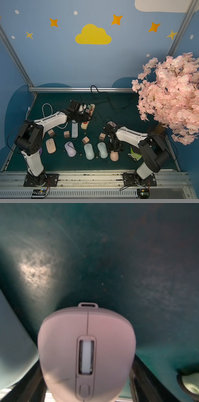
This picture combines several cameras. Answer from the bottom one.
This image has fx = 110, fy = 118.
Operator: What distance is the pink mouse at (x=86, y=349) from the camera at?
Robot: 64 millimetres
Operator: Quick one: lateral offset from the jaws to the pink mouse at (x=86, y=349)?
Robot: Left by 4 millimetres
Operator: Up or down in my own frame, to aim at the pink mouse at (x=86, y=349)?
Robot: Up
